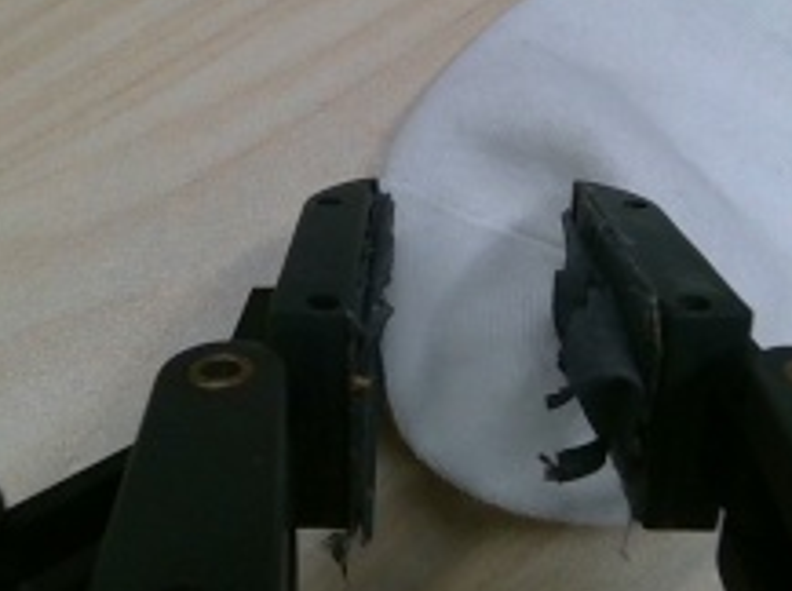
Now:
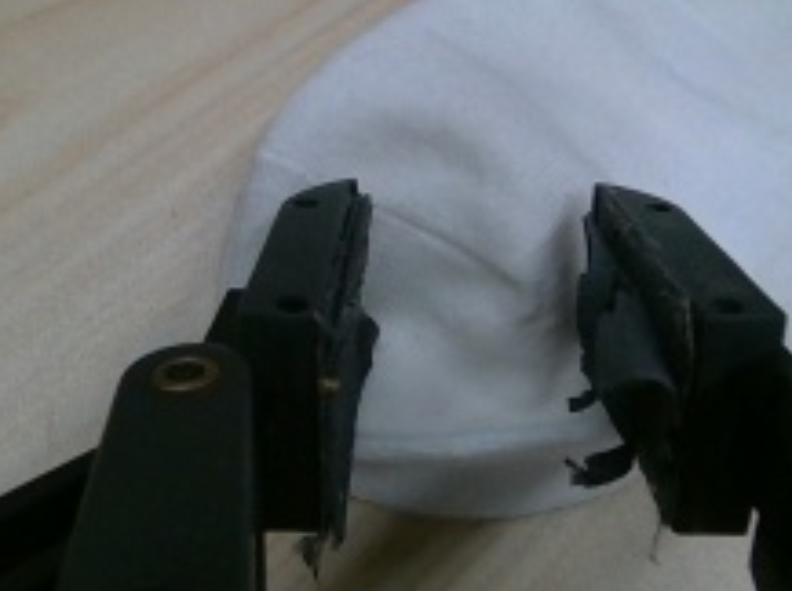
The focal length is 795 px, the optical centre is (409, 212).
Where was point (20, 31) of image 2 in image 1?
[174, 203]
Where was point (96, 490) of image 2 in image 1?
on the gripper
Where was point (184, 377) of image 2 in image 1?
on the gripper
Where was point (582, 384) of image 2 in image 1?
on the gripper
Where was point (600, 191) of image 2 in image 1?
on the gripper
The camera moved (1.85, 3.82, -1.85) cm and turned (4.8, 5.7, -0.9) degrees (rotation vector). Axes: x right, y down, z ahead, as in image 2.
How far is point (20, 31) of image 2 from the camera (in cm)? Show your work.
Match in image 1: (174, 203)
Lens distortion: small
Without the rotation = (174, 203) rotated by (-4.8, -5.7, 0.9) degrees = (84, 266)
Disparity in y = 266 − 31 = 235 px
Pixels from centre = 266 − 212 = 54 px
Depth = (focal length × move down − pixels from centre × move ahead) ÷ disparity = (795 × 3.82 − 54 × (-1.85)) ÷ 235 = (3036.9 − (-99.9)) ÷ 235 = 3136.8 ÷ 235 = 13.3 cm
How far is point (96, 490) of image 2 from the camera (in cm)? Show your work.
Match in image 1: it moves with the camera, so can't triangulate
Depth ≈ 5.6 cm
